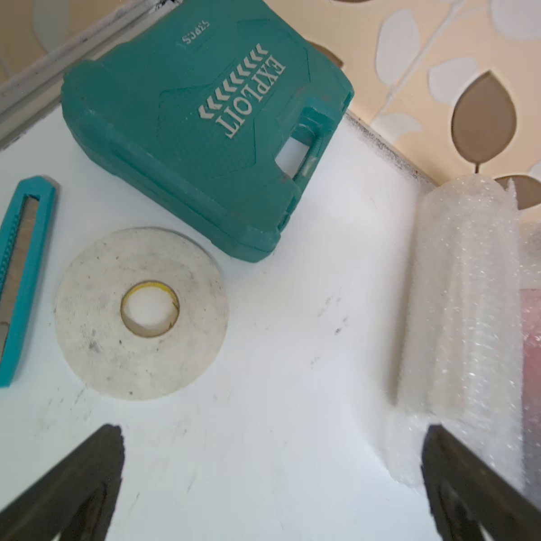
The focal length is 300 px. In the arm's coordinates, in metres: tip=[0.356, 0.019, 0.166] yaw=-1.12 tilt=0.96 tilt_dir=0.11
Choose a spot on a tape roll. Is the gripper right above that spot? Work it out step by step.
Tape roll: at (131, 367)
Where the gripper would land: (183, 423)
Offset right in the picture ~ -0.042 m
Offset up in the picture ~ 0.035 m
Picture right, in the arm's axes = (cos(yaw), sin(yaw)) = (cos(-1.12), sin(-1.12)) = (0.436, -0.900)
Picture up, in the arm's axes = (-sin(yaw), cos(yaw)) = (0.900, 0.436)
Move = offset right * picture right + offset up * picture up = -0.042 * (0.436, -0.900) + 0.035 * (0.900, 0.436) = (0.013, 0.053) m
Goal = tip + move = (0.356, 0.019) + (0.013, 0.053) = (0.369, 0.072) m
Length of the move = sqrt(0.013**2 + 0.053**2) = 0.055 m
Lined up (within 0.02 m)? 0.055 >= 0.02, so no
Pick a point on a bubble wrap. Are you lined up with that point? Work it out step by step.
Bubble wrap: at (461, 376)
Where the gripper would land: (183, 423)
Offset right in the picture ~ 0.203 m
Offset up in the picture ~ 0.031 m
Picture right, in the arm's axes = (cos(yaw), sin(yaw)) = (cos(-1.12), sin(-1.12)) = (0.436, -0.900)
Picture up, in the arm's axes = (-sin(yaw), cos(yaw)) = (0.900, 0.436)
Move = offset right * picture right + offset up * picture up = 0.203 * (0.436, -0.900) + 0.031 * (0.900, 0.436) = (0.116, -0.169) m
Goal = tip + move = (0.356, 0.019) + (0.116, -0.169) = (0.472, -0.150) m
Length of the move = sqrt(0.116**2 + (-0.169)**2) = 0.205 m
Lined up (within 0.02 m)? 0.205 >= 0.02, so no
